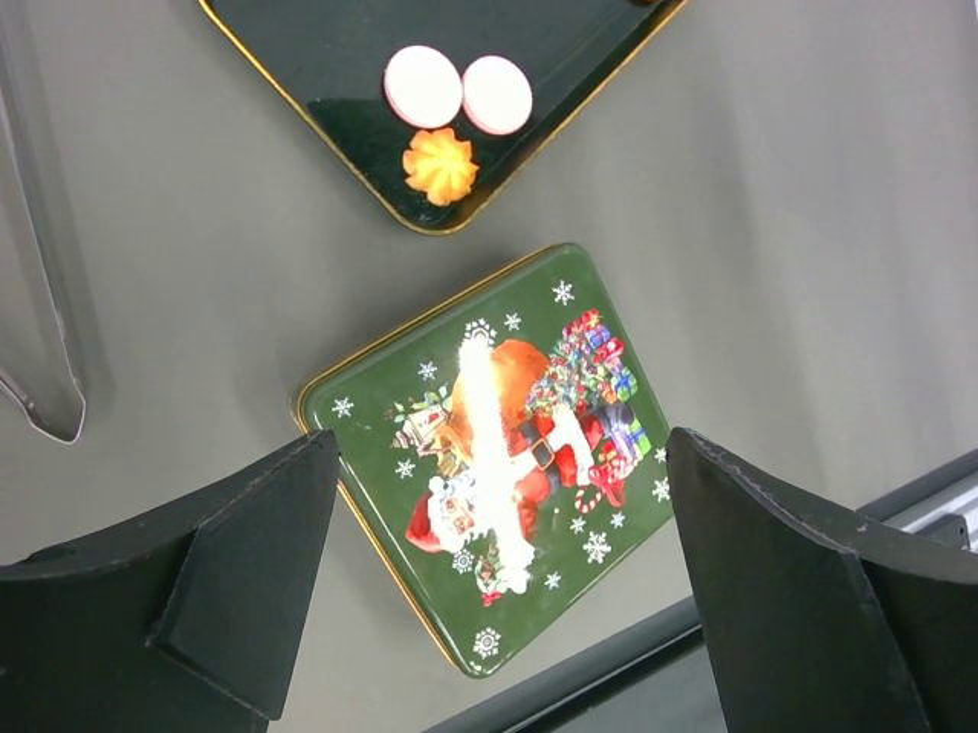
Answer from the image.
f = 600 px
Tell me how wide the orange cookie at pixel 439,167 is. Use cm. About 4.1 centimetres, judging by the image.
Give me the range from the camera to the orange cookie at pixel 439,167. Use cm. I'd say 33.1 centimetres.
